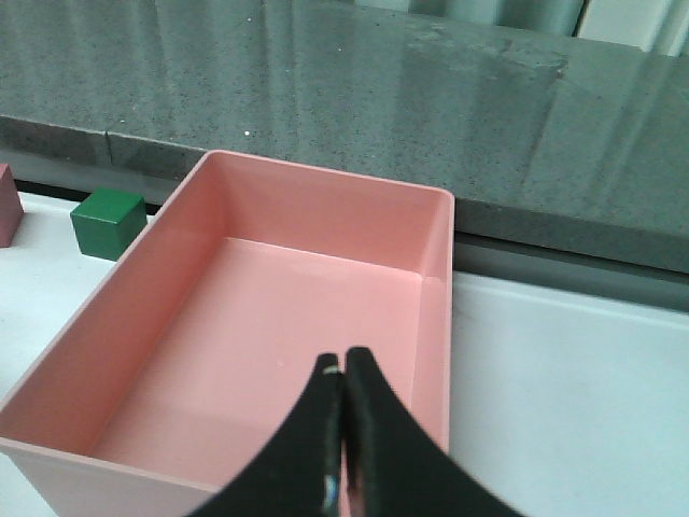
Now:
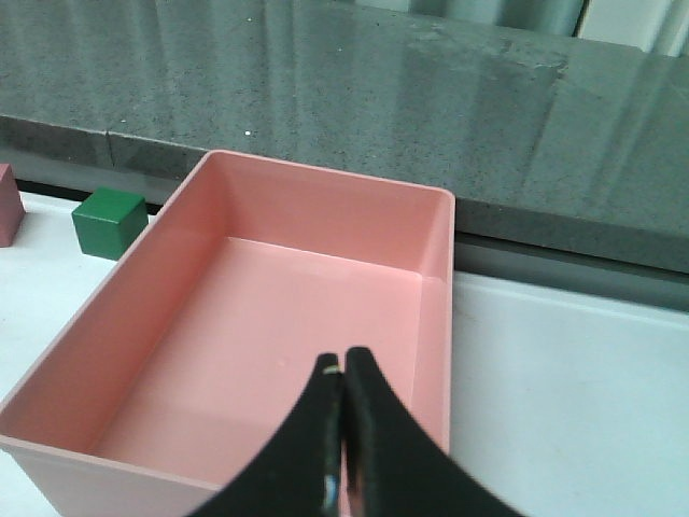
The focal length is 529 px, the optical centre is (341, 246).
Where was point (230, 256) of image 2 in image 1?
[230, 257]
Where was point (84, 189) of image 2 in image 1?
[83, 189]
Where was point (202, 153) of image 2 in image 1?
[202, 153]
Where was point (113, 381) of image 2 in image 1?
[112, 382]
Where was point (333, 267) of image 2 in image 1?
[332, 267]
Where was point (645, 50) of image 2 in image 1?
[645, 49]
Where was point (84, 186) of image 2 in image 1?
[83, 187]
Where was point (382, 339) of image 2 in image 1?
[382, 339]
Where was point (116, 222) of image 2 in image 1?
[115, 222]
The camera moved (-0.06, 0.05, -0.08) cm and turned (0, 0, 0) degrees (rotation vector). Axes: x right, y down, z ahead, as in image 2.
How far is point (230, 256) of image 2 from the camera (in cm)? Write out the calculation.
In image 1: (230, 257)
Lens distortion: small
With the camera's turn undone = (230, 257) rotated by (0, 0, 0) degrees = (230, 257)
Shift in y = 257 - 256 = 1 px, too small to triangulate
Depth by eye ≈ 54.0 cm
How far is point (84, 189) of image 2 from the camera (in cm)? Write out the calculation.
In image 1: (83, 189)
Lens distortion: small
With the camera's turn undone = (83, 189) rotated by (0, 0, 0) degrees = (83, 189)
Shift in x = 83 - 84 = -1 px, too small to triangulate
Depth by eye ≈ 58.4 cm
